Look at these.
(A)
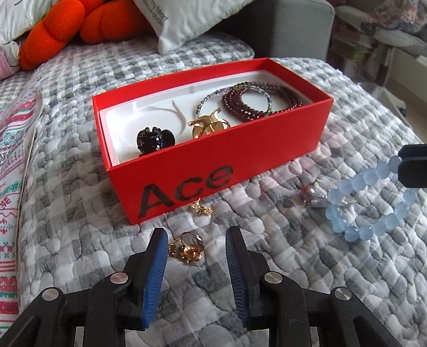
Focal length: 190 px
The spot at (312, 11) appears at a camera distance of 36.2 centimeters.
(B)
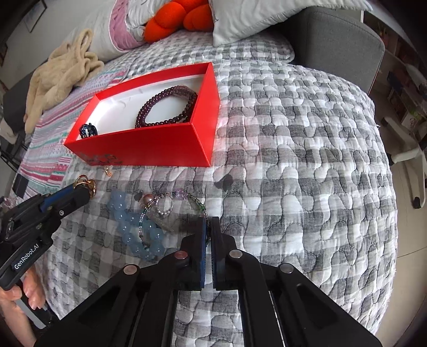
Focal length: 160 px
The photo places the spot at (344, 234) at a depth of 9.6 centimeters.
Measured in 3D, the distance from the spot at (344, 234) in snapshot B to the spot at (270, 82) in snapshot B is 20.3 centimeters.
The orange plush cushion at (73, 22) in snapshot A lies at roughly 44.4 centimeters from the camera.
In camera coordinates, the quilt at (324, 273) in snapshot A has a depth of 12.9 centimeters.
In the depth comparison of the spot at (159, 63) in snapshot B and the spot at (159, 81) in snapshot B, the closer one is the spot at (159, 81) in snapshot B.
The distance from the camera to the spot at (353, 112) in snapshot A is 26.3 centimeters.
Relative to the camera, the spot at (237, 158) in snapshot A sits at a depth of 15.7 centimeters.
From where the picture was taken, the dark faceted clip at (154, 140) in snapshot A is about 13.3 centimeters away.
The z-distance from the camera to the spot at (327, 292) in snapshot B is 8.0 centimeters.
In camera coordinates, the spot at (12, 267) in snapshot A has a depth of 16.0 centimeters.
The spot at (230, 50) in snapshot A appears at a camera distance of 42.4 centimeters.
